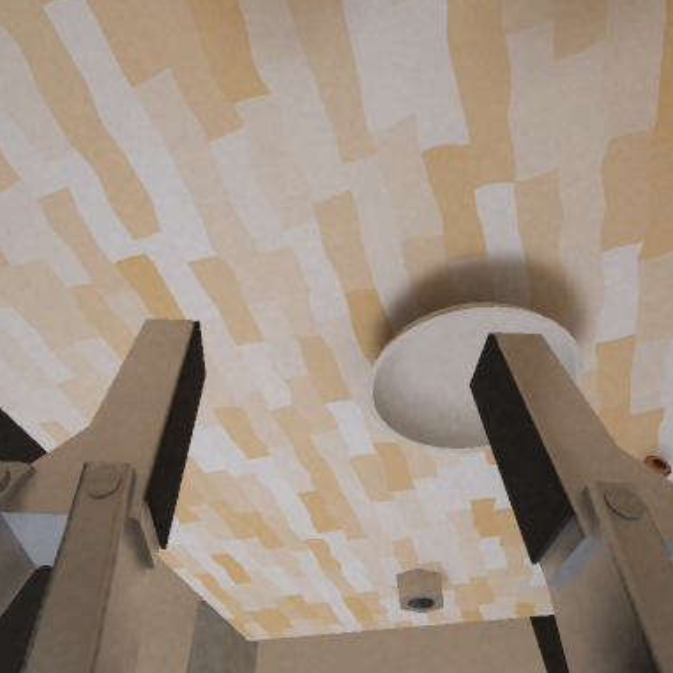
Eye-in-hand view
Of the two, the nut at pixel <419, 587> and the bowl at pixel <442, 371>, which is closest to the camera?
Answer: bowl
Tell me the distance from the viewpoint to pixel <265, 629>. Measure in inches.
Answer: 18.6
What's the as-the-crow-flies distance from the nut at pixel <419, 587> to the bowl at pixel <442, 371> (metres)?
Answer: 0.216
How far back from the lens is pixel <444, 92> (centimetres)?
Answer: 15.7
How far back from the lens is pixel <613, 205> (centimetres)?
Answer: 18.8
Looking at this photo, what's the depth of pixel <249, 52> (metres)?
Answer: 0.145
